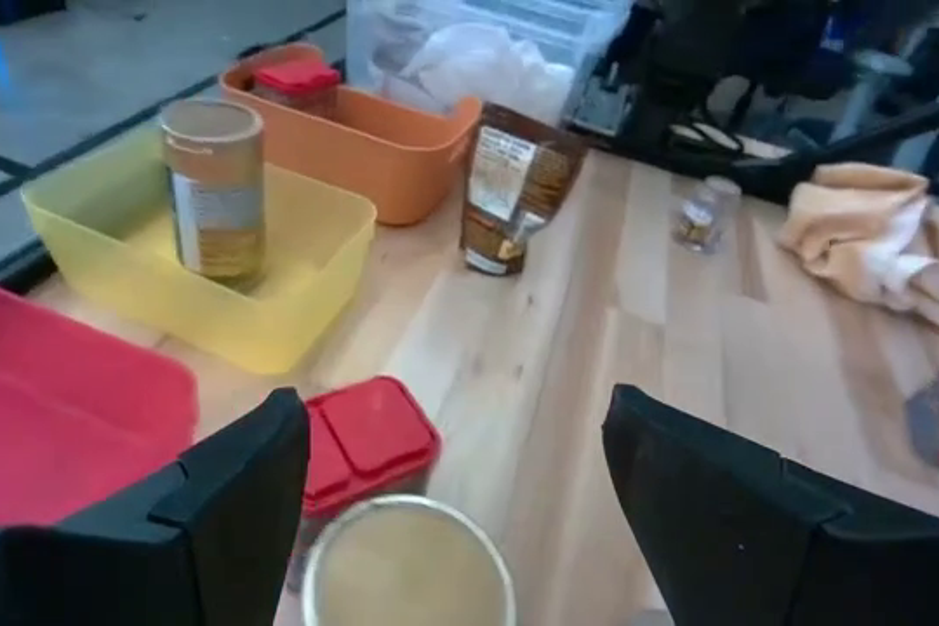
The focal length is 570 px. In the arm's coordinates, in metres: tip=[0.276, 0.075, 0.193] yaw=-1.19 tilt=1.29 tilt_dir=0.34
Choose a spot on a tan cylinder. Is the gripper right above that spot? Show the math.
Tan cylinder: at (211, 127)
Going straight down, the gripper lands at: (404, 602)
Error right in the picture ~ -0.121 m
Error up in the picture ~ 0.260 m
Picture right, in the arm's axes = (cos(yaw), sin(yaw)) = (cos(-1.19), sin(-1.19)) = (0.372, -0.928)
Picture up, in the arm's axes = (-sin(yaw), cos(yaw)) = (0.928, 0.372)
Move = error right * picture right + error up * picture up = -0.121 * (0.372, -0.928) + 0.260 * (0.928, 0.372) = (0.196, 0.209) m
Target = tip + move = (0.276, 0.075) + (0.196, 0.209) = (0.472, 0.284) m
Distance to move = sqrt(0.196**2 + 0.209**2) = 0.287 m
Lined up (within 0.02 m)? 0.287 >= 0.02, so no
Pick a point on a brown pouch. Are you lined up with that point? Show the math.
Brown pouch: at (527, 155)
Going straight down, the gripper lands at: (404, 602)
Error right in the picture ~ 0.085 m
Error up in the picture ~ 0.315 m
Picture right, in the arm's axes = (cos(yaw), sin(yaw)) = (cos(-1.19), sin(-1.19)) = (0.372, -0.928)
Picture up, in the arm's axes = (-sin(yaw), cos(yaw)) = (0.928, 0.372)
Move = error right * picture right + error up * picture up = 0.085 * (0.372, -0.928) + 0.315 * (0.928, 0.372) = (0.324, 0.038) m
Target = tip + move = (0.276, 0.075) + (0.324, 0.038) = (0.600, 0.113) m
Distance to move = sqrt(0.324**2 + 0.038**2) = 0.326 m
Lined up (within 0.02 m)? 0.326 >= 0.02, so no
